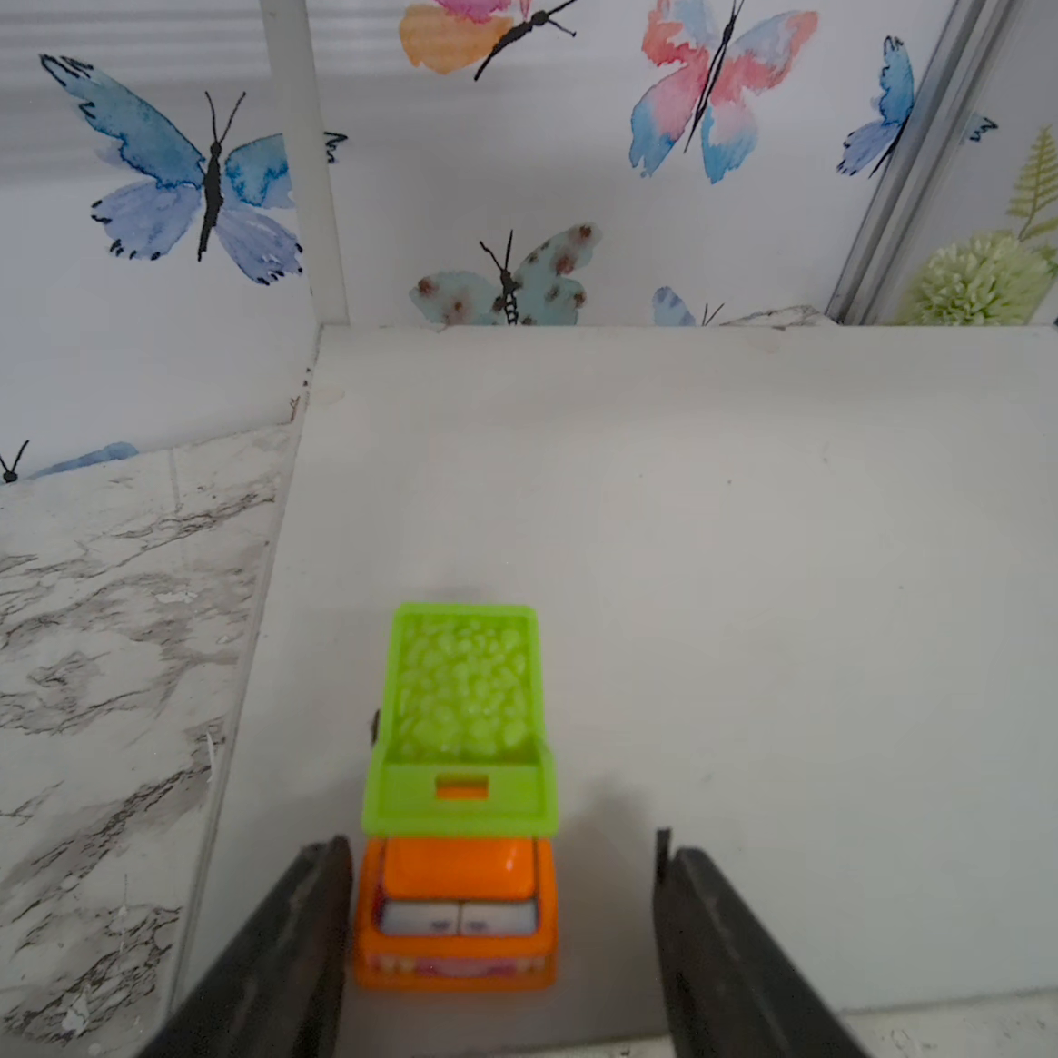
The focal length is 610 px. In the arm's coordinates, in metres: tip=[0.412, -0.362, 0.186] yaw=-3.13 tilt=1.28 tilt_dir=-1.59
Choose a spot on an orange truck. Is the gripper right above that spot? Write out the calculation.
Orange truck: pixel (459, 893)
Where the gripper would land: (496, 869)
Gap right in the picture ≈ -0.006 m
Gap up in the picture ≈ -0.008 m
Picture right, in the arm's axes = (cos(yaw), sin(yaw)) = (cos(-3.13), sin(-3.13)) = (-1.000, -0.012)
Picture up, in the arm's axes = (-sin(yaw), cos(yaw)) = (0.012, -1.000)
Move = gap right × picture right + gap up × picture up = -0.006 × (-1.000, -0.012) + (-0.008) × (0.012, -1.000) = (0.006, 0.008) m
New position = tip + move = (0.412, -0.362) + (0.006, 0.008) = (0.418, -0.354) m
Distance to move = √(0.006² + 0.008²) = 0.010 m
Lined up (within 0.02 m)? 0.010 < 0.02, so yes
